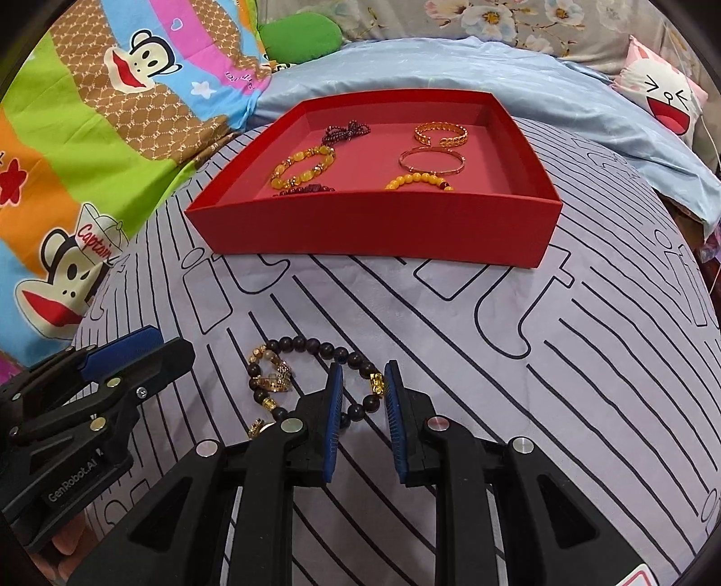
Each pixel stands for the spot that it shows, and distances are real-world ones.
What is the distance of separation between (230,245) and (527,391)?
0.21 meters

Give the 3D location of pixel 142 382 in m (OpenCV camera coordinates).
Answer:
(-0.089, 0.032, 0.084)

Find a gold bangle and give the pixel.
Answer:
(431, 161)

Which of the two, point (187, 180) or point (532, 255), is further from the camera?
point (187, 180)

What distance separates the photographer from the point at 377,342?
0.462 feet

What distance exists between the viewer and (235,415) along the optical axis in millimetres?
131

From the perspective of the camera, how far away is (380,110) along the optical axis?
0.28m

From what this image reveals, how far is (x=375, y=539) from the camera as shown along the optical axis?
88mm

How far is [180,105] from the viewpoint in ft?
1.13

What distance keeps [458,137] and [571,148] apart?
0.15 metres

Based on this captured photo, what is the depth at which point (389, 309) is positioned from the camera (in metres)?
0.15

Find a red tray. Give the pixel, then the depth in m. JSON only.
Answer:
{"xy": [374, 230], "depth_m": 0.149}

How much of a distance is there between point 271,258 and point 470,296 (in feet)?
0.44

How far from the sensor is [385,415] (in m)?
0.12

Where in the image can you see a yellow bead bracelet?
(302, 167)

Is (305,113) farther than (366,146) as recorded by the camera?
Yes

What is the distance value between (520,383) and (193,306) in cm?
21.4

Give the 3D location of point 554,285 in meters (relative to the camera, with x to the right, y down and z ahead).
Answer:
(0.115, -0.011, 0.137)

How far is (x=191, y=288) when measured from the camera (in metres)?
0.19
